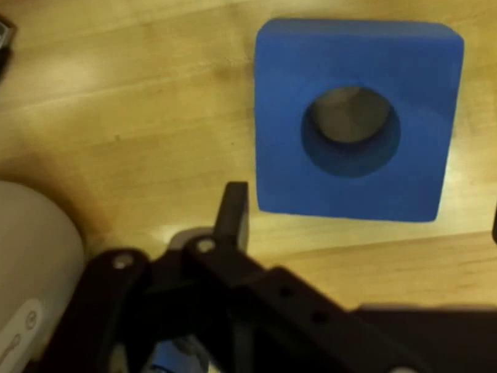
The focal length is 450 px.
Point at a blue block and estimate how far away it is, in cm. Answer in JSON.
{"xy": [352, 195], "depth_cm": 18.7}
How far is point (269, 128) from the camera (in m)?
0.18
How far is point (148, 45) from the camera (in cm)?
20.8
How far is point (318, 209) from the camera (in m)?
0.19
